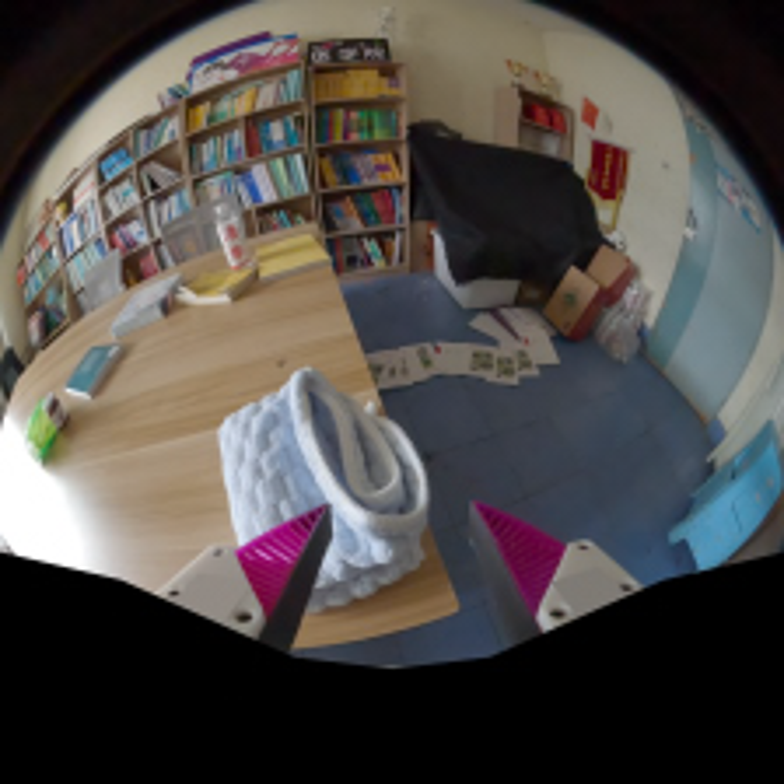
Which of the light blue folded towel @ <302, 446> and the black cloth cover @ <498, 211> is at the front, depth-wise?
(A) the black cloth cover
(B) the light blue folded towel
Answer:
(B)
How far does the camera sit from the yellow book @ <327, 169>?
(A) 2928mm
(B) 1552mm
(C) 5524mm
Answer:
(B)
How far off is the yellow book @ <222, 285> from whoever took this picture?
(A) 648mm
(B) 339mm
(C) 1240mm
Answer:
(A)
